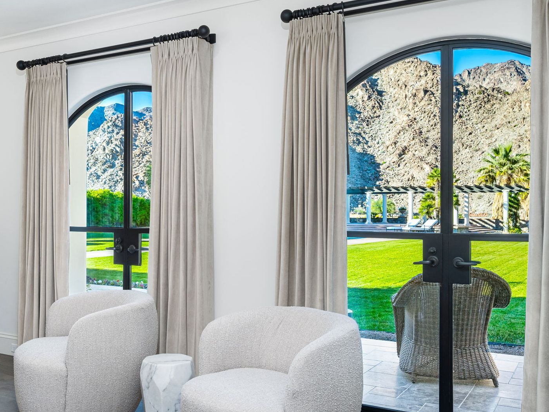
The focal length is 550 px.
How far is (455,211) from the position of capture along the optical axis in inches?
128

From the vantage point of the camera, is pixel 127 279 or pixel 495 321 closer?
pixel 495 321

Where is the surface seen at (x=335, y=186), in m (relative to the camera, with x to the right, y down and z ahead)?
(0.36, -0.11, 3.30)

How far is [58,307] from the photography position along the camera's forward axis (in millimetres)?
3667

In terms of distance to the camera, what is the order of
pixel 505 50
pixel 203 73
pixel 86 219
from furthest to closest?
pixel 86 219 → pixel 203 73 → pixel 505 50

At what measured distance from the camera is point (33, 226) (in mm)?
4411

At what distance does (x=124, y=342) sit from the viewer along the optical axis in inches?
124

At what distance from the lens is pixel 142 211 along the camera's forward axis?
4290 millimetres

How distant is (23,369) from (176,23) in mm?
2613

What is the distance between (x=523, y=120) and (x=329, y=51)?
3.80ft

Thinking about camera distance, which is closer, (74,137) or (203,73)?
(203,73)

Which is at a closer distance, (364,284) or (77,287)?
(364,284)

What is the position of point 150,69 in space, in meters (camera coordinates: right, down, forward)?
(-0.96, -1.06, 4.19)

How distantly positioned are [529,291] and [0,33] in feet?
15.0

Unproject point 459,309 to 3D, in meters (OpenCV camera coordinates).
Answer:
(1.07, 0.60, 3.25)

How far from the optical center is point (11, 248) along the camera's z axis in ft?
15.7

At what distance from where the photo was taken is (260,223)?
3675mm

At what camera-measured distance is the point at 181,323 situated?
12.2ft

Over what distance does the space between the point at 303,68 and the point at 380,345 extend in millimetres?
1799

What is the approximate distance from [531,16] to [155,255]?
2702 millimetres

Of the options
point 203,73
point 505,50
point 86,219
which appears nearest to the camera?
point 505,50

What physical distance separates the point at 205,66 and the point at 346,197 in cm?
136

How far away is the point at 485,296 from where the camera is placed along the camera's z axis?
320 centimetres
